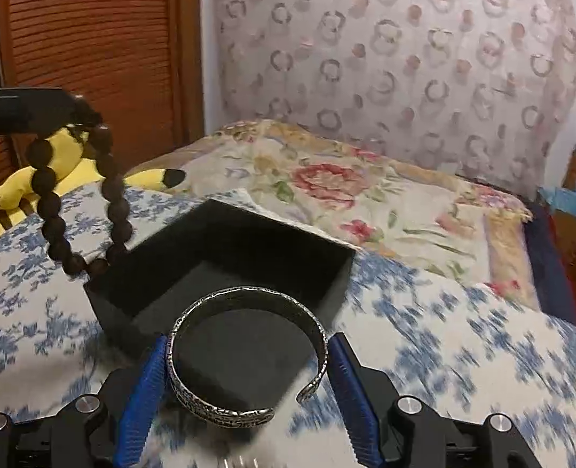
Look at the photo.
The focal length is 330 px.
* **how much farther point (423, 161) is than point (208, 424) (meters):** 1.75
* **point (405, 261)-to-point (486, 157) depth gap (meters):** 0.94
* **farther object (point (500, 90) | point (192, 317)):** point (500, 90)
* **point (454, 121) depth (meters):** 1.70
